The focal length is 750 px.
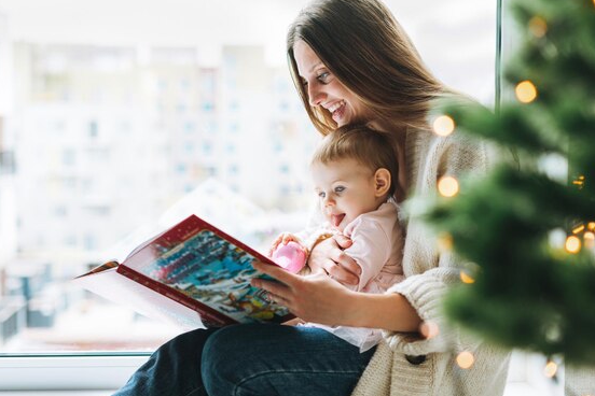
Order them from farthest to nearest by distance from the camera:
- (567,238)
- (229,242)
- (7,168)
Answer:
(7,168)
(229,242)
(567,238)

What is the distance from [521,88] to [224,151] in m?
1.23

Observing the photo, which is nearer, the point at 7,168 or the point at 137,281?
the point at 137,281

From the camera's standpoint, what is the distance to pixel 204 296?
130cm

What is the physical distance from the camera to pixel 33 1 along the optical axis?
1.77 m

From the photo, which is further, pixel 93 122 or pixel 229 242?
pixel 93 122

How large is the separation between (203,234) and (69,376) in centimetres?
88

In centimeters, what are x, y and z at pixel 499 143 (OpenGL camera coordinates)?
(18, 5, -67)

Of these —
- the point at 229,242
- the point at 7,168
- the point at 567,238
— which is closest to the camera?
the point at 567,238

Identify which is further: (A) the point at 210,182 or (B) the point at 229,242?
(A) the point at 210,182

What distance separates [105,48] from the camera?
1804 millimetres

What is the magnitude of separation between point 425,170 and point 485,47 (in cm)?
62

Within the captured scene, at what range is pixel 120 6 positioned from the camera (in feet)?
5.87

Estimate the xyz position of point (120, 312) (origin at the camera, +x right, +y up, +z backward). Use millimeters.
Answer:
(-456, -295, -1917)

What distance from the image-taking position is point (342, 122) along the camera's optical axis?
1561mm

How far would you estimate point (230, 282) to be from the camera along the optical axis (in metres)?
1.25

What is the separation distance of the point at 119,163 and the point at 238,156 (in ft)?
0.97

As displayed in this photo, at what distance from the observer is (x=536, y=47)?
26.9 inches

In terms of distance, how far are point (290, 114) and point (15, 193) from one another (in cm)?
70

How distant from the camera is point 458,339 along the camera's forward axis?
1232 mm

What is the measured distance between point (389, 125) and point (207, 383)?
1.99ft

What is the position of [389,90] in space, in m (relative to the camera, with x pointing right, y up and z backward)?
(0.18, 0.21, -1.43)

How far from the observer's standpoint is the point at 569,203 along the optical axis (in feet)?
2.15
